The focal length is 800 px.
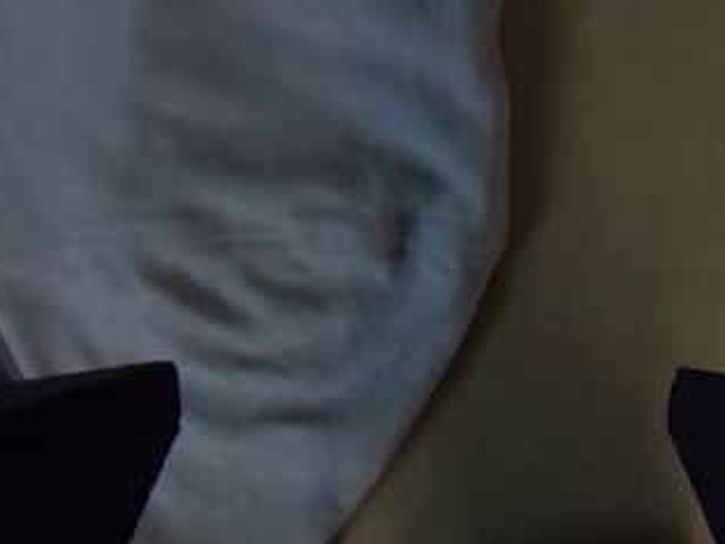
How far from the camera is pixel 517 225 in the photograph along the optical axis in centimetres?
19.9

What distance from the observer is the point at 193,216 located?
20.1cm

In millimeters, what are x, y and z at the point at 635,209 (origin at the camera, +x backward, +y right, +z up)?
(-195, 70, 15)

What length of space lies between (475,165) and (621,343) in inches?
2.63

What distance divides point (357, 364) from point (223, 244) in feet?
0.156

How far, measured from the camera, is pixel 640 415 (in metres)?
0.218

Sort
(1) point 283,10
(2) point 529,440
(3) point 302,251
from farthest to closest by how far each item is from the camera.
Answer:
(2) point 529,440, (3) point 302,251, (1) point 283,10

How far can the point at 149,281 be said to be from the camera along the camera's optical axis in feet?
0.683

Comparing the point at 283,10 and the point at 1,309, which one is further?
the point at 1,309

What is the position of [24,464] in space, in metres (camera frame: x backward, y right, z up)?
(-0.075, -0.034, -0.020)

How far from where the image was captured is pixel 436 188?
19.2cm

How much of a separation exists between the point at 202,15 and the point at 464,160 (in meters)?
0.073

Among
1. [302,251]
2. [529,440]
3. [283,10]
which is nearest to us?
[283,10]

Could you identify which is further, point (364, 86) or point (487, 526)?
point (487, 526)

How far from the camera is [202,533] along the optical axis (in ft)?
0.782

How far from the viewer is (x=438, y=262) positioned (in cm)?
19.9

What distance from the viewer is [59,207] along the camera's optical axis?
203 millimetres

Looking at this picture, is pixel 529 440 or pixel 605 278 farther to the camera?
pixel 529 440

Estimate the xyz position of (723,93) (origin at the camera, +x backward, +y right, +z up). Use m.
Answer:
(-0.182, 0.091, 0.044)

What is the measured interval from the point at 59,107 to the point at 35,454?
140 millimetres

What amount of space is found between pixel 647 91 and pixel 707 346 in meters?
0.076

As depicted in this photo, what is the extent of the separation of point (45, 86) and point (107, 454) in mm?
133

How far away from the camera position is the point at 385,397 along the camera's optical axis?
0.215 m
